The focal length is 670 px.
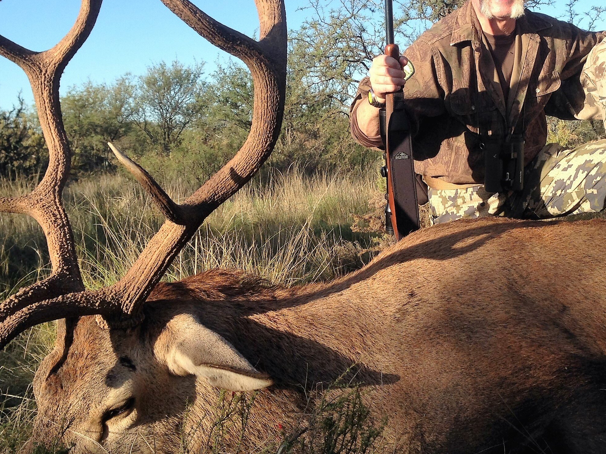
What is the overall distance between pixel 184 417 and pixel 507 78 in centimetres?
339

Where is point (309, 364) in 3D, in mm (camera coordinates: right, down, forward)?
(27, 561, 2728)

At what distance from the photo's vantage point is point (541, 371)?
266 cm

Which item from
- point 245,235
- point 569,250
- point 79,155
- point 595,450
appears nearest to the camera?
point 595,450

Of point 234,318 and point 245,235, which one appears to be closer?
point 234,318

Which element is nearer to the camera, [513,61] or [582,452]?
[582,452]

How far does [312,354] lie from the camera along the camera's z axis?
2747 millimetres

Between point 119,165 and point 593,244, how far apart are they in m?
12.9

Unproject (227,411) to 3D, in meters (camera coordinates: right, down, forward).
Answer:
(-0.29, 0.71, 2.61)

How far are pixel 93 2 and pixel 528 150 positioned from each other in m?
3.16

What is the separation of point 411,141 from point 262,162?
187 cm

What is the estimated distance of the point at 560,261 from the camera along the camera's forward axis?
3095 millimetres

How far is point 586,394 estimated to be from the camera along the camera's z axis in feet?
8.69

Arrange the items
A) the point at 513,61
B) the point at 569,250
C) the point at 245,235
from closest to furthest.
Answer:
the point at 569,250
the point at 513,61
the point at 245,235

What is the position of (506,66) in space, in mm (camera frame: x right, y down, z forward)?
(1465, -1156, 4788)

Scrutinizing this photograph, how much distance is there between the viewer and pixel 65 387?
2.63 m

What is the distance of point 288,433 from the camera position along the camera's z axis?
8.45 feet

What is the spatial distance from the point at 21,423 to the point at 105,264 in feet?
8.29

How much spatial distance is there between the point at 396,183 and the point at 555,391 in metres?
1.97

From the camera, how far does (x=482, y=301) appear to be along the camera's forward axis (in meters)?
2.88

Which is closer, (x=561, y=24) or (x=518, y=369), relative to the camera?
(x=518, y=369)

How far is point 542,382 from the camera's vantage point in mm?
2647

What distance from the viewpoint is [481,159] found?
477 cm
